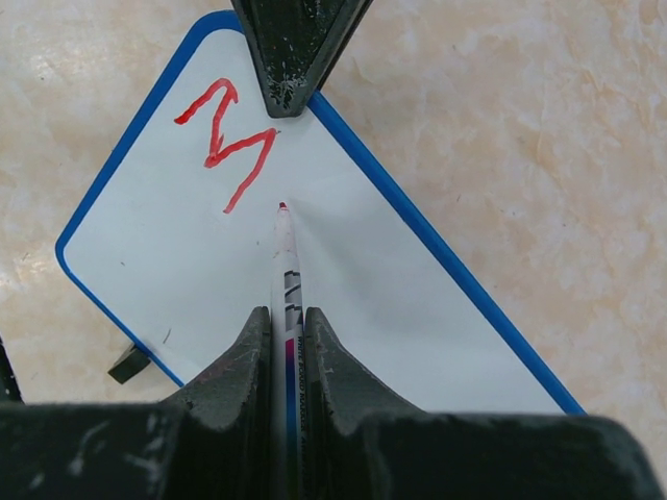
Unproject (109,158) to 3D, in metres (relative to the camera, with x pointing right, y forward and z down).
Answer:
(-0.111, 0.215, -0.045)

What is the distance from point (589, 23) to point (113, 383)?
516 mm

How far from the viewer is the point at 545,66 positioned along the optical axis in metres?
0.42

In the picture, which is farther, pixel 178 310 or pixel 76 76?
pixel 76 76

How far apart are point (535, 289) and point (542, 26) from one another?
0.24m

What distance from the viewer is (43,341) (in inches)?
11.50

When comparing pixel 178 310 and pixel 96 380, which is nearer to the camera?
pixel 178 310

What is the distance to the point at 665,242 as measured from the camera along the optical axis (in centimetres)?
45.9

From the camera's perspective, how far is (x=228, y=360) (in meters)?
0.09

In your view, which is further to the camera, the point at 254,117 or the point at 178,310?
the point at 178,310

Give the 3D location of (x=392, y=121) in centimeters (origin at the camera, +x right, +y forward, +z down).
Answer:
(4.7, 37.3, -10.5)

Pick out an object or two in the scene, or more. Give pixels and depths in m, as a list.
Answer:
- white marker (288, 272): 0.147 m
- board (176, 280): 0.243 m

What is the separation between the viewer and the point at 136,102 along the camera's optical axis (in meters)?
0.31

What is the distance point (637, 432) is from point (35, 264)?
1.781 feet

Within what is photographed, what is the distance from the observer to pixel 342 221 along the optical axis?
18.7cm

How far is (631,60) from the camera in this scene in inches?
17.71

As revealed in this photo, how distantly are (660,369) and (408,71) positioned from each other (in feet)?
1.24

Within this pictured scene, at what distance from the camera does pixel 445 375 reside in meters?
0.21
